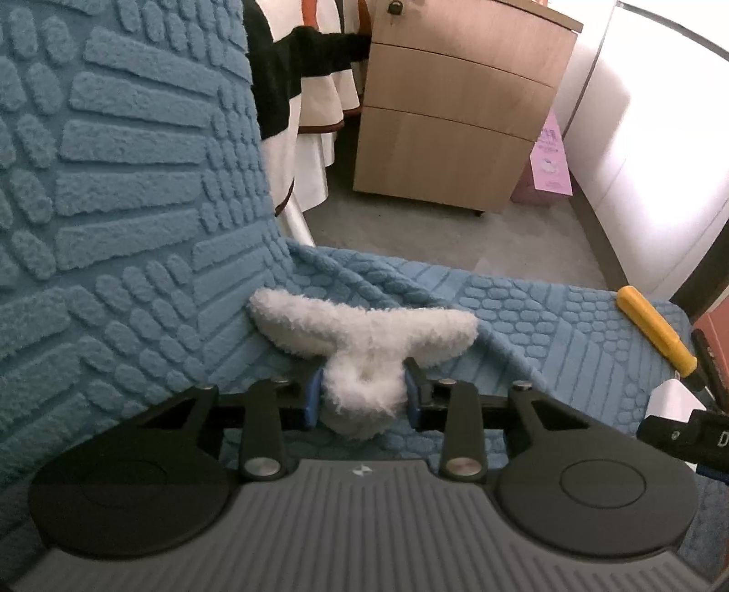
The blue textured mat at (x=524, y=319) is how far from the camera, in millimetres? Just the number. Answer: 196
Which one's further back, the white fluffy hair clip at (x=365, y=337) or point (x=488, y=49)? Answer: point (x=488, y=49)
what is distance of point (x=376, y=113) to the camera
(Unit: millimetres) Just the number. Answer: 651
Compute the depth of point (x=239, y=209) in camera coordinates. (Unit: millimetres) Just the number. Answer: 138
So how far away from us is point (x=184, y=533) in this picture, in millimetres? Just the number. Answer: 38
Measure how far the blue textured mat at (x=524, y=319) and point (x=184, y=533) are from each other. (Unit: millimetres) Just the number. Answer: 204
Need to know if point (x=346, y=446) is further from the camera than point (x=512, y=356). (yes/no) Answer: no
Compute the norm of the vector from the white fluffy hair clip at (x=365, y=337) to point (x=346, y=446). (Unit: millimetres) Just the number. Answer: 55
